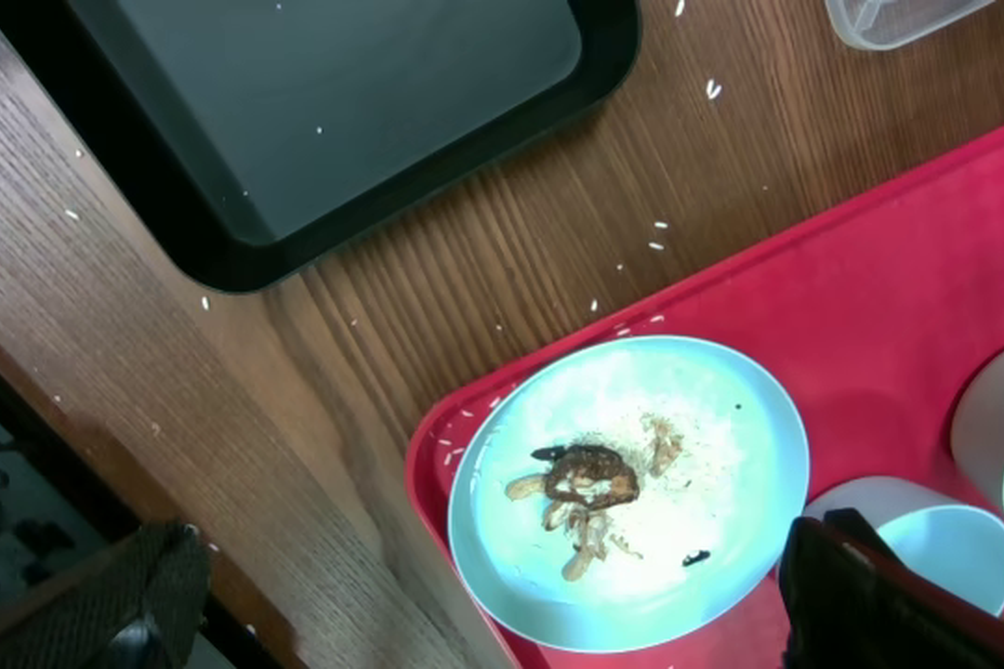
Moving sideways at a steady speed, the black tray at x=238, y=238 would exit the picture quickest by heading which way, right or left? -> Left
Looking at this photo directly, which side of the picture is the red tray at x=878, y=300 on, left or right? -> Right
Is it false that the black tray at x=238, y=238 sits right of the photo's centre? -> Yes
